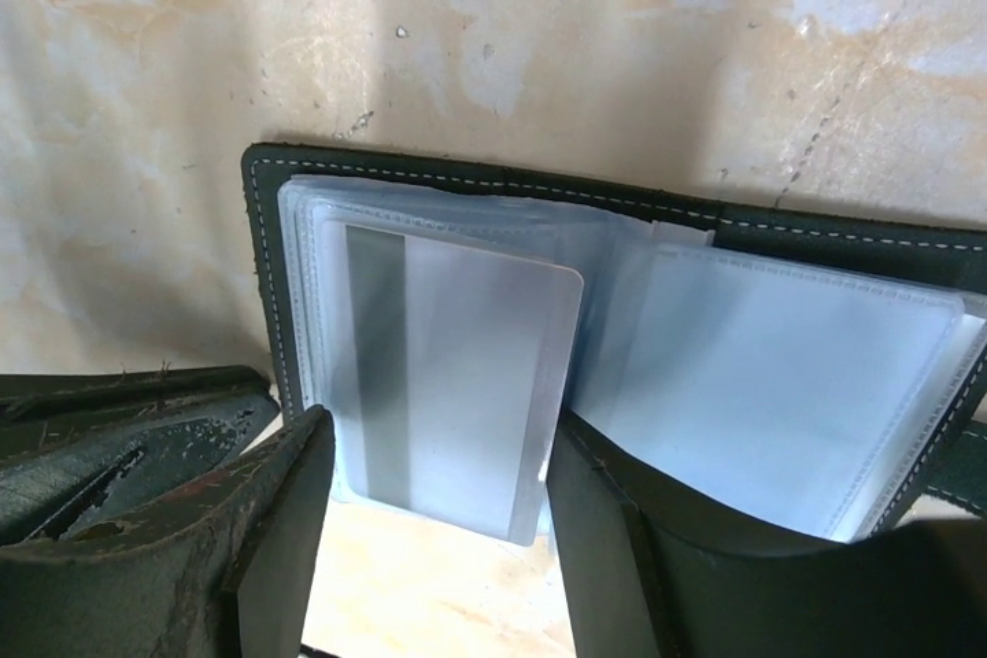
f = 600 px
Question: how much do we shift the wrist sideways to center the fingers on the card holder at column 975, row 263
(1) right: 0.096 m
(2) left: 0.096 m
Answer: 1

